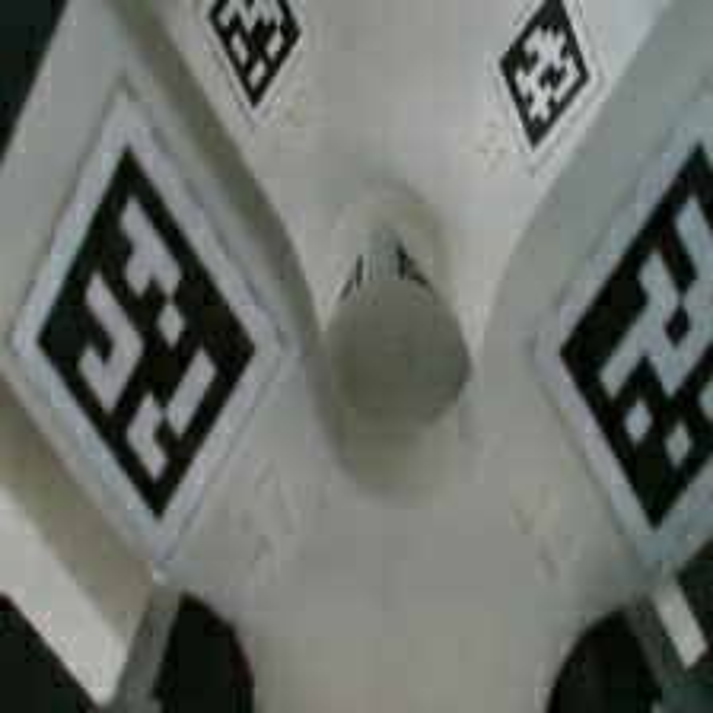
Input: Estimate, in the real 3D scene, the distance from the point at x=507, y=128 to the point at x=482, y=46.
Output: roughly 1.7 cm
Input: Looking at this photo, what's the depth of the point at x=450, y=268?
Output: roughly 17.0 cm
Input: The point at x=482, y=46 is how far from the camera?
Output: roughly 15.4 cm
